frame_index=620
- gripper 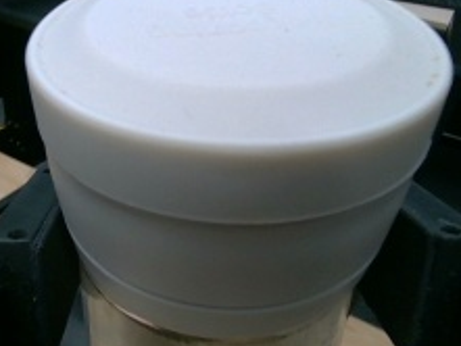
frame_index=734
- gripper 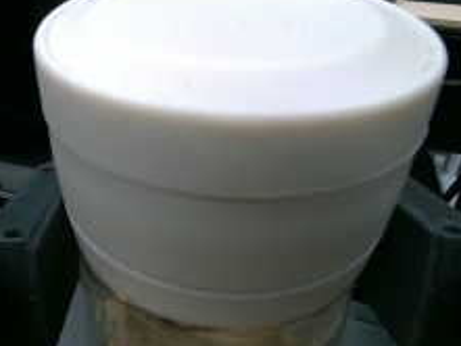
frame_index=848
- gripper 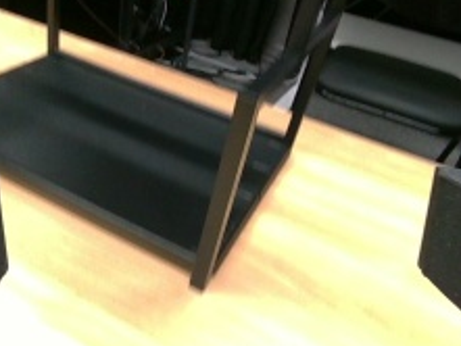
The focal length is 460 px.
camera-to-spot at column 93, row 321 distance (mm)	238
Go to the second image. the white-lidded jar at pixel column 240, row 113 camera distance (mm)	49
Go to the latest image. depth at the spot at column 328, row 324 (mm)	280
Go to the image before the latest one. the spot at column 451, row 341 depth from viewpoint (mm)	80
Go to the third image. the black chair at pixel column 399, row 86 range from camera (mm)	1153
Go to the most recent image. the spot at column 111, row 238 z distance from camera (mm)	290
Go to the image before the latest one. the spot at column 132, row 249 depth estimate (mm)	61
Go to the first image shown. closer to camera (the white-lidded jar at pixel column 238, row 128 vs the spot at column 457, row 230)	white-lidded jar at pixel column 238, row 128
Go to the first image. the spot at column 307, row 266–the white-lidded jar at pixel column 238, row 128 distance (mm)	23
